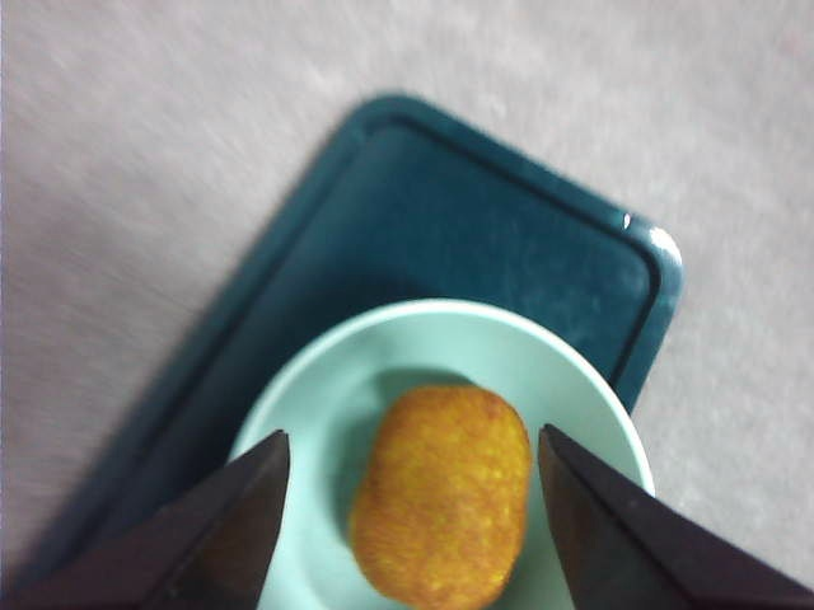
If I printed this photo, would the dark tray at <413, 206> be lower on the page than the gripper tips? No
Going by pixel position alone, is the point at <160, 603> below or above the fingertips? Below
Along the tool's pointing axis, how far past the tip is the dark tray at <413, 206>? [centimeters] 14.4
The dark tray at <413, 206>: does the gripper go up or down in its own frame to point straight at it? up
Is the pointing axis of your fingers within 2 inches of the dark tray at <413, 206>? Yes
